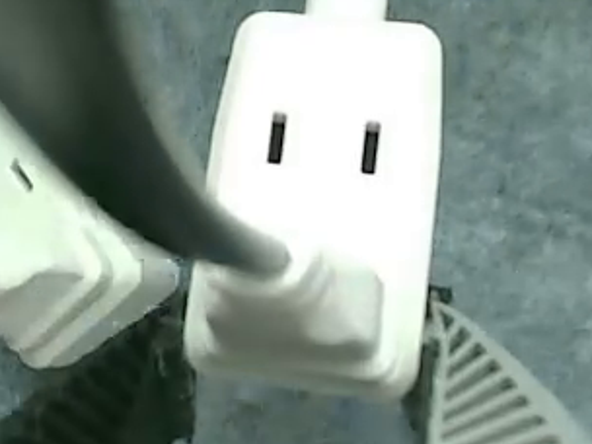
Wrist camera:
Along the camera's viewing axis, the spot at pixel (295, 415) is 16 centimetres out.
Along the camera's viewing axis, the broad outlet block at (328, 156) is 11 centimetres out.
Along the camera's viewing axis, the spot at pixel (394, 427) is 16 centimetres out.
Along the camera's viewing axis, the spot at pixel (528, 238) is 15 centimetres out.
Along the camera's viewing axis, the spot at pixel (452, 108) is 16 centimetres out.
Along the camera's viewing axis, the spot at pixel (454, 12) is 16 centimetres out.
